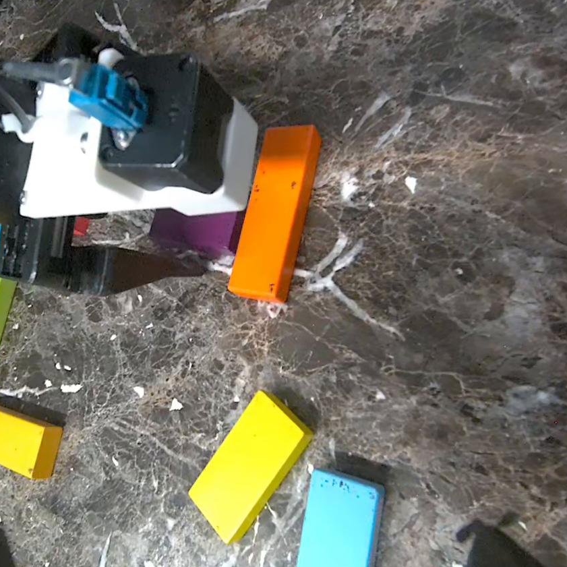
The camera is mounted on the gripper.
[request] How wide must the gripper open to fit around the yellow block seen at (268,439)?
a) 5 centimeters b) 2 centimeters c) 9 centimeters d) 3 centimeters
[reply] d
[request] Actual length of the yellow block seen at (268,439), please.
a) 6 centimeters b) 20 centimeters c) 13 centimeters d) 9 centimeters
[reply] a
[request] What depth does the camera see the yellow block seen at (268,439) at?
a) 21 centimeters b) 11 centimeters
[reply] a
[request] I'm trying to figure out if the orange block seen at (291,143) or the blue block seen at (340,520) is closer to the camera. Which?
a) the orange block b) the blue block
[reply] b
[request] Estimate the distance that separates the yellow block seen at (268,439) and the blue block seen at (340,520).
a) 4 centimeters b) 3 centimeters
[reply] a
